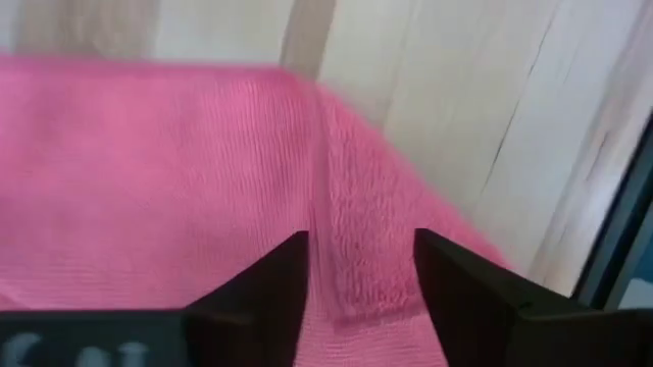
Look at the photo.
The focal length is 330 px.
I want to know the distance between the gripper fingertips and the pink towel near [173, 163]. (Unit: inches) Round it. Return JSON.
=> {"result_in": 3}
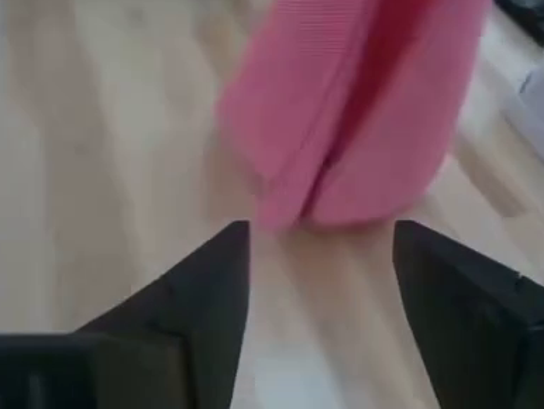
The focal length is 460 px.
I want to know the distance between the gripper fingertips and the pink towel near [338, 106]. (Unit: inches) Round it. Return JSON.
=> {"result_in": 6}
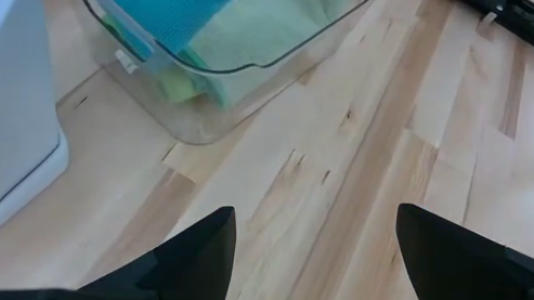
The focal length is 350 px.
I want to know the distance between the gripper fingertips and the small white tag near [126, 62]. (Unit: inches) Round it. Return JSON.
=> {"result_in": 11}
